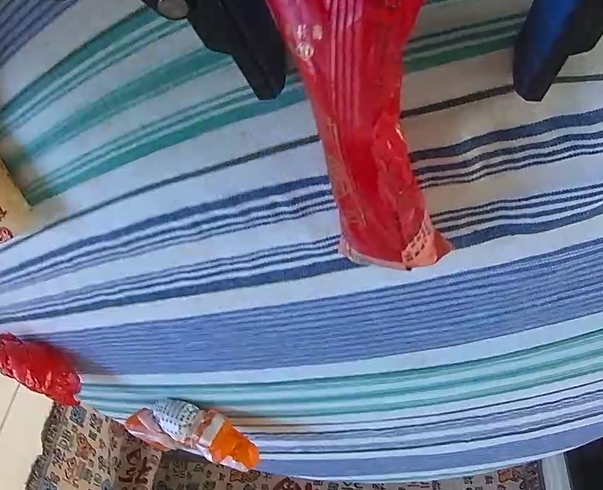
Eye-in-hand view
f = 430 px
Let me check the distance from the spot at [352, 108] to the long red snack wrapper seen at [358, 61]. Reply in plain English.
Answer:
From the spot at [352, 108] to the long red snack wrapper seen at [358, 61] it is 0.5 inches.
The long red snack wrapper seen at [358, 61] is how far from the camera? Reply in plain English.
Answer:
In camera coordinates, the long red snack wrapper seen at [358, 61] has a depth of 3.3 inches.
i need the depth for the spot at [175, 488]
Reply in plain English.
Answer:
Relative to the camera, the spot at [175, 488] sits at a depth of 37.5 inches.
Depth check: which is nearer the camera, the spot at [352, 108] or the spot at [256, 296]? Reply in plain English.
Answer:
For the spot at [352, 108] versus the spot at [256, 296], closer to the camera is the spot at [352, 108].
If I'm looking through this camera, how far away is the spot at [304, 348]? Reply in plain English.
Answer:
Relative to the camera, the spot at [304, 348] sits at a depth of 8.5 inches.
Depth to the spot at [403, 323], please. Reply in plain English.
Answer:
Looking through the camera, the spot at [403, 323] is about 7.4 inches away.
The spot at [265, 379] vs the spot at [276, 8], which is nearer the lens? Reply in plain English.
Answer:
When the spot at [265, 379] and the spot at [276, 8] are compared by distance to the camera, the closer is the spot at [276, 8].
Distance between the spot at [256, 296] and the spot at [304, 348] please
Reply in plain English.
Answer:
From the spot at [256, 296] to the spot at [304, 348] it is 1.7 inches.
